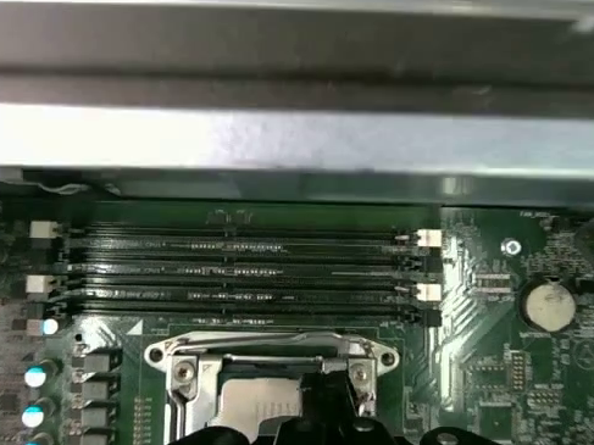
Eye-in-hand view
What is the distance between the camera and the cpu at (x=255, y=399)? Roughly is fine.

7 inches

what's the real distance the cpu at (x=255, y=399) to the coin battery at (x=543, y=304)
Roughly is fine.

5 inches

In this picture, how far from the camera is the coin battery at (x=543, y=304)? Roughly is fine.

8 inches

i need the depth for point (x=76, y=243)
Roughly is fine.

8 inches

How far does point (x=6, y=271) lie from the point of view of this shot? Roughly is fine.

8 inches

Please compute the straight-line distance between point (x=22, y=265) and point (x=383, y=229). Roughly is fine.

6 inches

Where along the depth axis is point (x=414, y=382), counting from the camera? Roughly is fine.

8 inches

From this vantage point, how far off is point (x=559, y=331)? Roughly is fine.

8 inches

